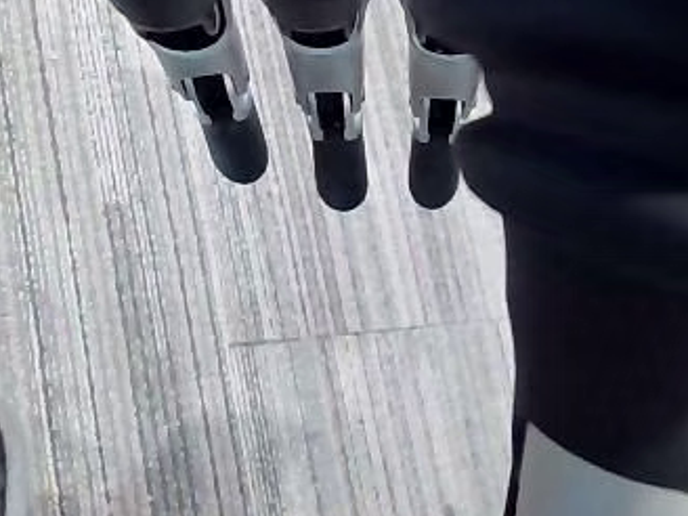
- Let me check the distance from the spot at pixel x=422, y=66 to the spot at pixel x=334, y=57. Measure in millimetres. No need to be exact. Say it as you would aloud.
- Twenty millimetres.
- Tell me the distance from the camera to the spot at pixel x=200, y=51. Measure in millimetres. No need to be exact. Say it as you would aloud.
- One hundred thirty-nine millimetres.
- At what distance from the camera does the spot at pixel x=382, y=487 appear, in millimetres? No need to be exact. Say it as you would aloud.
- Four hundred eight millimetres.
- Estimate the true distance between the spot at pixel x=563, y=271 and the spot at pixel x=470, y=277. Measure in millimetres. No need to be exact. Say it as you would aloud.
- Four hundred thirty-seven millimetres.
- Distance of the spot at pixel x=334, y=57 from camera < 60 millimetres?
- No.
- Distance from camera: which is greater, the spot at pixel x=347, y=443 or the spot at pixel x=563, y=271?
- The spot at pixel x=347, y=443.
- Could you estimate how far the spot at pixel x=470, y=277 is from the camera, in millimetres? No need to be exact. Say it as you would aloud.
- Four hundred ninety millimetres.
